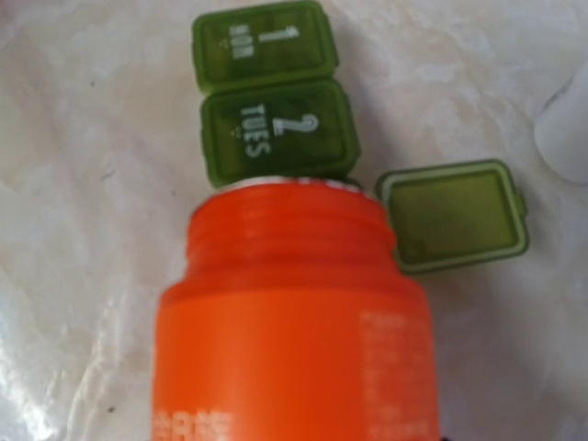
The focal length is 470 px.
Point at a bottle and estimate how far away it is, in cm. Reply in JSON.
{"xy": [295, 331], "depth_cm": 6.2}
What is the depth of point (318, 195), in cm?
7.7
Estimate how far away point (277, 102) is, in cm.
12.6
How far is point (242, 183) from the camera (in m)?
0.079
